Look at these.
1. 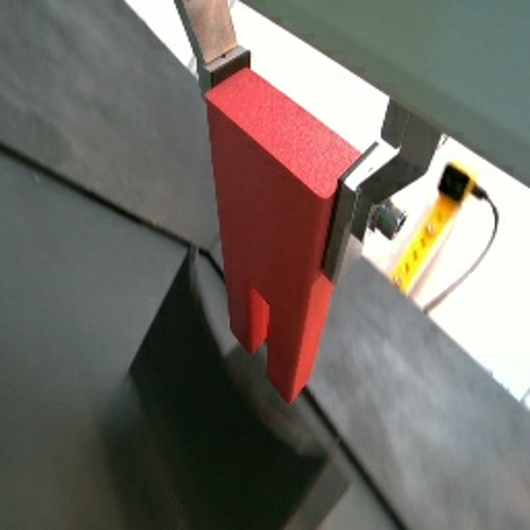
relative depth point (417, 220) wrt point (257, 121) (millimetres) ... 399
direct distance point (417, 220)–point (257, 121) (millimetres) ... 487
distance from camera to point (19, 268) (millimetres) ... 207
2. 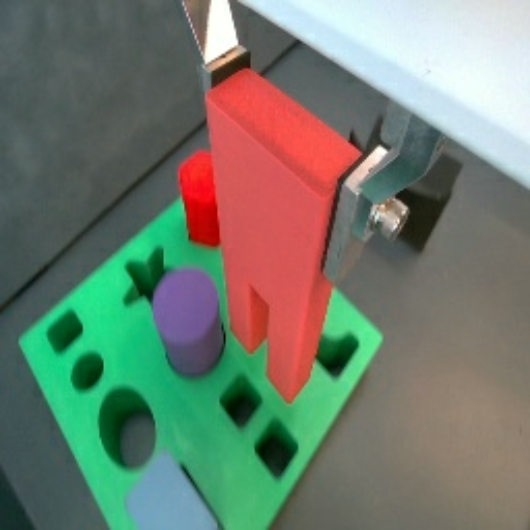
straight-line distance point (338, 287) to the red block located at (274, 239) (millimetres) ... 241
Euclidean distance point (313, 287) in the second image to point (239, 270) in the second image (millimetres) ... 60
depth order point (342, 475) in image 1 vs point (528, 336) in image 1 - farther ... point (528, 336) in image 1
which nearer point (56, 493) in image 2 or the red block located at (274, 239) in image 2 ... red block located at (274, 239) in image 2
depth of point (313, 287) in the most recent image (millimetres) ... 145
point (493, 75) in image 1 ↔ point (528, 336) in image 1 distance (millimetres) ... 481
